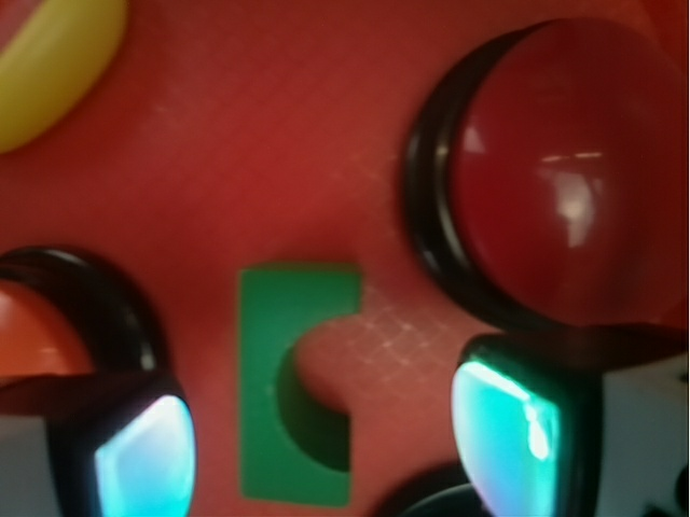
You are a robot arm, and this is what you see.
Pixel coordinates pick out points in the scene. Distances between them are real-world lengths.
<question>How long would a straight line from the spot at pixel (250, 187) to the spot at pixel (191, 151) be? Answer in a sentence.</question>
<answer>As the crow flies, the spot at pixel (250, 187) to the spot at pixel (191, 151) is 23 millimetres.</answer>
<question>What's the distance to the spot at pixel (161, 194) from the camera position? Answer in a sentence.</question>
<answer>The camera is separated from the spot at pixel (161, 194) by 116 millimetres.</answer>
<question>How far off is the spot at pixel (198, 37) from the spot at pixel (287, 97)? Answer in a sentence.</question>
<answer>The actual distance between the spot at pixel (287, 97) and the spot at pixel (198, 37) is close to 36 millimetres.</answer>
